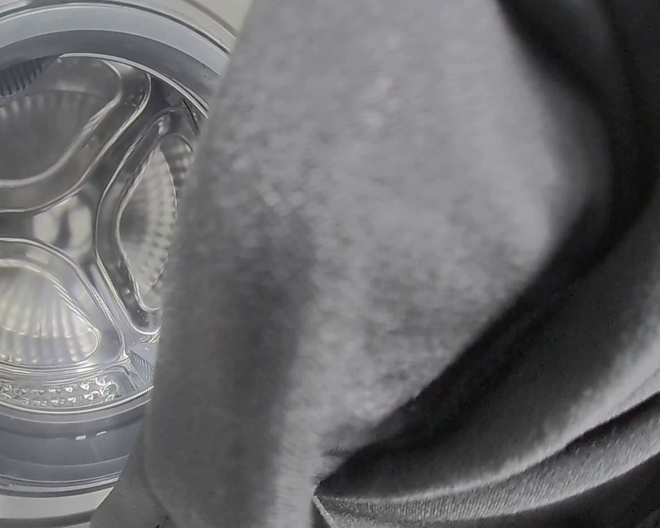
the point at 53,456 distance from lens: 125 millimeters
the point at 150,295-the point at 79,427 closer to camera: the point at 79,427
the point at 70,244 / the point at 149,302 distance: 164 millimeters
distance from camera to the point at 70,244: 303 millimeters
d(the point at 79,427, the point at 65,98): 400 millimeters
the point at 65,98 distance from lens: 266 millimeters
